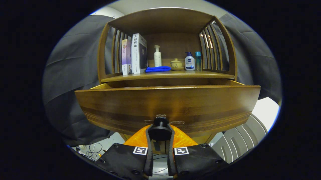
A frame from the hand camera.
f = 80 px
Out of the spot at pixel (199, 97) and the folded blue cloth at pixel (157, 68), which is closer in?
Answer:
the spot at pixel (199, 97)
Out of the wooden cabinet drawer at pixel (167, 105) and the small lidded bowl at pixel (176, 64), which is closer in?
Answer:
the wooden cabinet drawer
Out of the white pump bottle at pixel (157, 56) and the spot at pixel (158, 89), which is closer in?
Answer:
the spot at pixel (158, 89)
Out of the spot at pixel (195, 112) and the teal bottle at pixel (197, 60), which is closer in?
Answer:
the spot at pixel (195, 112)
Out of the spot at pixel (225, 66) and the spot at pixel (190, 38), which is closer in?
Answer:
the spot at pixel (225, 66)
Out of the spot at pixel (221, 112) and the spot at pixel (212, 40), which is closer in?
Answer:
the spot at pixel (221, 112)
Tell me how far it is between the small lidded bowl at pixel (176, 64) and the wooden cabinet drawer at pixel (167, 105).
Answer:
37.0 centimeters
